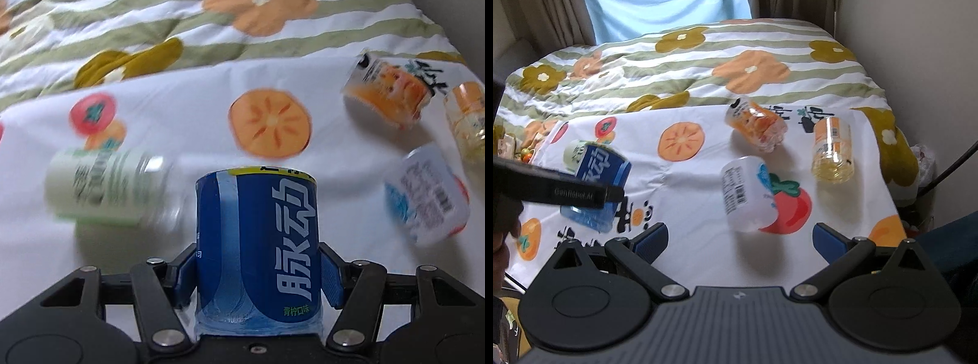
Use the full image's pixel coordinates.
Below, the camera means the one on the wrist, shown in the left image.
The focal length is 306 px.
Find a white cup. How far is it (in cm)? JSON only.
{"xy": [424, 197], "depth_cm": 22.4}
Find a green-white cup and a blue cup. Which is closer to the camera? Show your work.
Green-white cup: pixel (105, 186), depth ≈ 20.2 cm
Blue cup: pixel (258, 243), depth ≈ 11.9 cm
Comparison: 11.9 < 20.2
Closer: blue cup
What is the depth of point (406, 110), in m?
0.271
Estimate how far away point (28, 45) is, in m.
0.595
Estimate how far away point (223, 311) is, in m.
0.113
